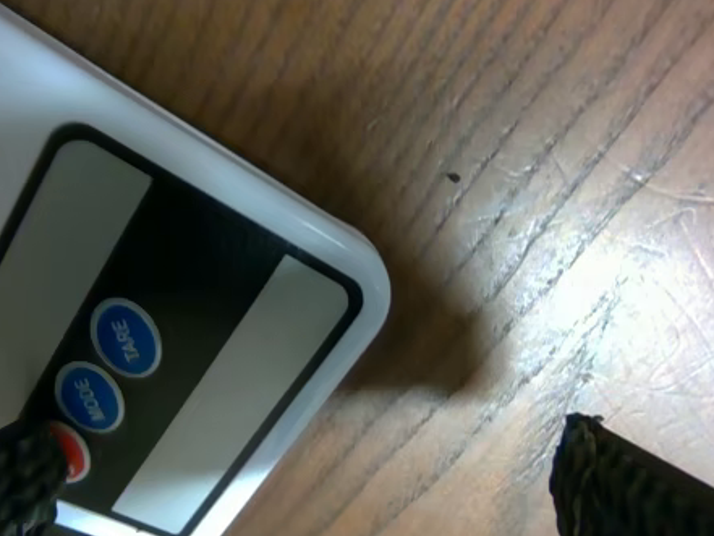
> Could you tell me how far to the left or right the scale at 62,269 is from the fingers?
It's 1.5 inches to the left.
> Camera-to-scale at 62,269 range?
3.2 inches.
